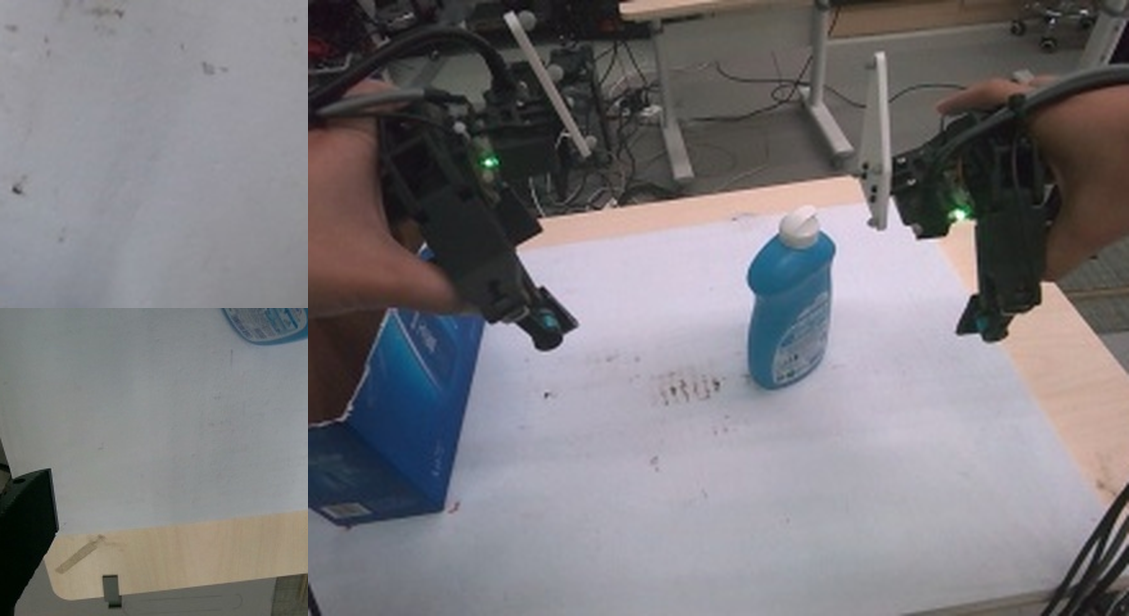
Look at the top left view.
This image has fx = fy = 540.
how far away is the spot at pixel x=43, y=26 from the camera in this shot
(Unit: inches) 13.2 inches
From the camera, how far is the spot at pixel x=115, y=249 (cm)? 34.7 centimeters
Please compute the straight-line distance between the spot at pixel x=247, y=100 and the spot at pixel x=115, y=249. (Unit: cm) 12.6 centimeters
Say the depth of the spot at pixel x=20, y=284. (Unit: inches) 13.9 inches
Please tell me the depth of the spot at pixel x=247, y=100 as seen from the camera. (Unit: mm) 333 millimeters
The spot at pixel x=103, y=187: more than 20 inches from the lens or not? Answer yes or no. No
